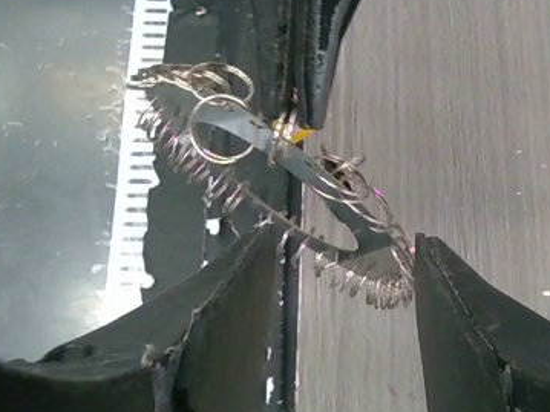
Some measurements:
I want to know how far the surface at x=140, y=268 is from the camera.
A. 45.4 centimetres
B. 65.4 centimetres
A
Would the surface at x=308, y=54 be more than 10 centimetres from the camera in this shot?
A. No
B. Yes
B
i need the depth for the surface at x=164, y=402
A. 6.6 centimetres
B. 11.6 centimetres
A
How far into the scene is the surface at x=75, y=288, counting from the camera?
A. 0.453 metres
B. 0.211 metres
A
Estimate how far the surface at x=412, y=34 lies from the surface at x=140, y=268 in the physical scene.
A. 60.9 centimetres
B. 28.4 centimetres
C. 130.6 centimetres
B
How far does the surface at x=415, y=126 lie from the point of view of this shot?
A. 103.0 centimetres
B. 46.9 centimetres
B
